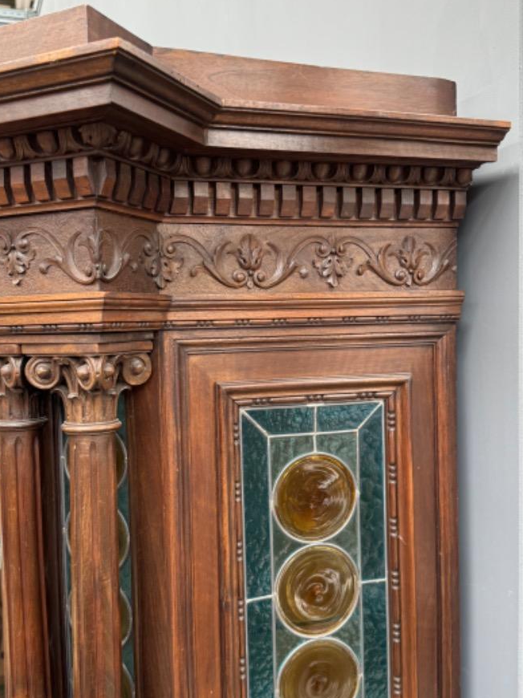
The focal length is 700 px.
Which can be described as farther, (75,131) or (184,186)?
(184,186)

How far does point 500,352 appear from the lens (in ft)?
2.93

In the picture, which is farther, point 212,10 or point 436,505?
point 212,10

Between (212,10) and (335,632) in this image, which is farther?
(212,10)

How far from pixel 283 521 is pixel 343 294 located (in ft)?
0.93

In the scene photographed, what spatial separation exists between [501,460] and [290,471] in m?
0.28

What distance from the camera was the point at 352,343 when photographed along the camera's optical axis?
863 mm

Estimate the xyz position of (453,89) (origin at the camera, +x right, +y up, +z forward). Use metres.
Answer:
(0.24, 0.33, 0.91)

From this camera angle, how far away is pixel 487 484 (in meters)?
0.92

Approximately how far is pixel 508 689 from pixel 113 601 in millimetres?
525

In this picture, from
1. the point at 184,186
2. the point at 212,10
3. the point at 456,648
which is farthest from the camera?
the point at 212,10

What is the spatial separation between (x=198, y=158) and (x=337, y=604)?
56 cm

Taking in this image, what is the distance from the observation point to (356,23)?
3.92 ft

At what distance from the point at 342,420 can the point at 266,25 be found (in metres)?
1.04

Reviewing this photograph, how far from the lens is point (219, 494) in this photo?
2.63 feet

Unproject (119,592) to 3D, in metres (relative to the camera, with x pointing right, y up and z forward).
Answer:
(-0.15, -0.26, 0.73)

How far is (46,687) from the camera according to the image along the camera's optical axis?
0.78 metres

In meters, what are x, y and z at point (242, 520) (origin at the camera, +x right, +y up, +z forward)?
(-0.02, -0.20, 0.82)

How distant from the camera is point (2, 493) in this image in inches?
30.2

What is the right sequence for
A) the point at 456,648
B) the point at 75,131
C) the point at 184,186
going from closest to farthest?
the point at 75,131 → the point at 184,186 → the point at 456,648

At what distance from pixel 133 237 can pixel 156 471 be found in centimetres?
26

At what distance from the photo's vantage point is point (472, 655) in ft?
3.09

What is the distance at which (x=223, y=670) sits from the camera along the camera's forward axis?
0.80 meters
